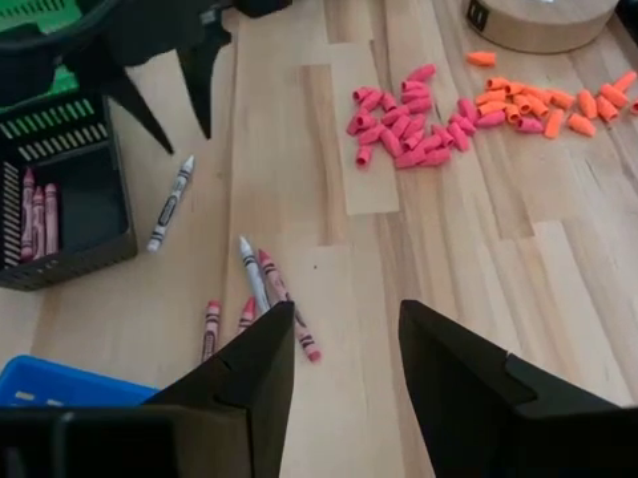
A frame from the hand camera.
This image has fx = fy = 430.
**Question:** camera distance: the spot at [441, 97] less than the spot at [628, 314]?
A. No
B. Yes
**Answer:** A.

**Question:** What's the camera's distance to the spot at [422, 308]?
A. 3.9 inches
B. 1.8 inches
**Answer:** A.

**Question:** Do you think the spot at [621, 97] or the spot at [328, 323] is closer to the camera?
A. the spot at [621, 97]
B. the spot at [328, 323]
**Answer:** B.

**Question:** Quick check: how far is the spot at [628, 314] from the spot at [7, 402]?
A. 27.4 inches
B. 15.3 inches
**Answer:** B.

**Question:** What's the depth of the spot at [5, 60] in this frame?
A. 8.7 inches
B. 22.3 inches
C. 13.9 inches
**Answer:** A.

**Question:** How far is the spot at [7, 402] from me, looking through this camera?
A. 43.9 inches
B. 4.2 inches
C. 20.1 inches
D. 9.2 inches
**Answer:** D.

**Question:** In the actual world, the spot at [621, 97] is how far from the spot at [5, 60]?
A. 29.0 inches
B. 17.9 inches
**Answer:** B.

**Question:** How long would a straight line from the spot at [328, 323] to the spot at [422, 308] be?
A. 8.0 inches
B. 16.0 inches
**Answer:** A.

